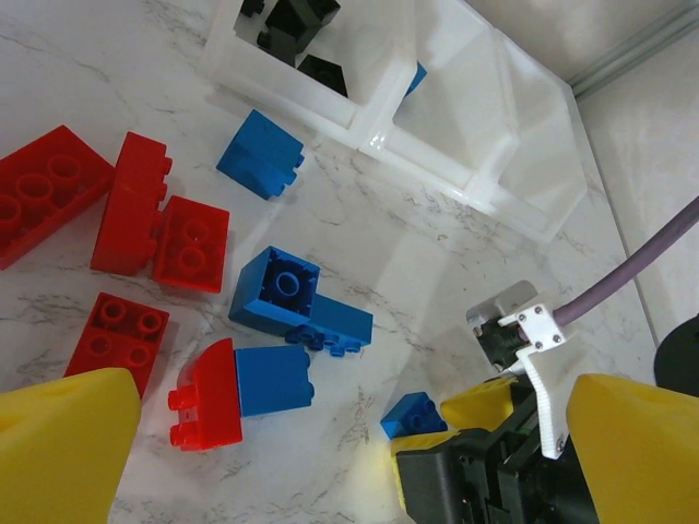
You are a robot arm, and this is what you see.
1. Scanning the image from right to left, is the red lego at (122, 333) passed before the blue brick at (273, 373)?
A. no
B. yes
A
2. To tow the red lego at (122, 333) farther from the blue lego at (260, 158), which way should the robot drag it, right or left?
A. right
B. left
B
